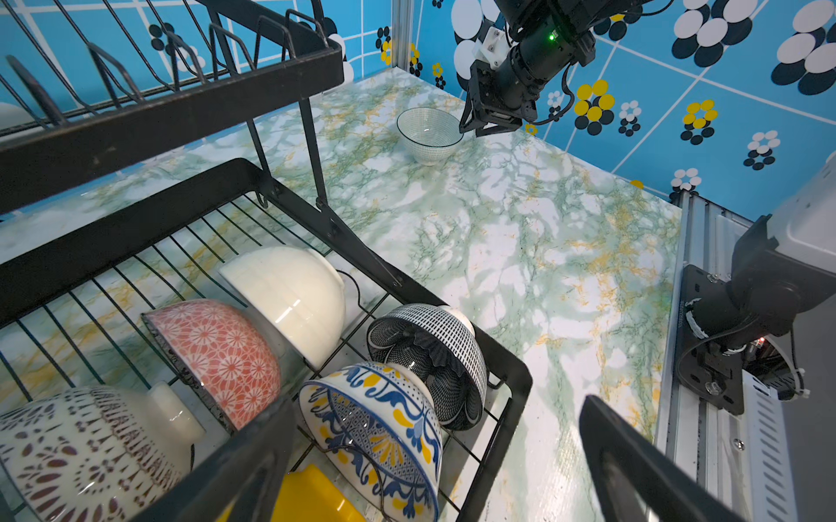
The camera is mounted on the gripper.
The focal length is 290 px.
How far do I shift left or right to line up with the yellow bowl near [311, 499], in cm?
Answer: 7 cm left.
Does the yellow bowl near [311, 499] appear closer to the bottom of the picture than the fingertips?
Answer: Yes.
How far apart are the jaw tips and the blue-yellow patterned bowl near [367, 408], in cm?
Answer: 9 cm.
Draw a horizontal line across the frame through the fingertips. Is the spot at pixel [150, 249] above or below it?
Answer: Above.
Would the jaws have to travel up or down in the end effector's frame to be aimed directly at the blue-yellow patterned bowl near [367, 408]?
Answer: Down.
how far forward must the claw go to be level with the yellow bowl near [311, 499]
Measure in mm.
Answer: 26 mm.
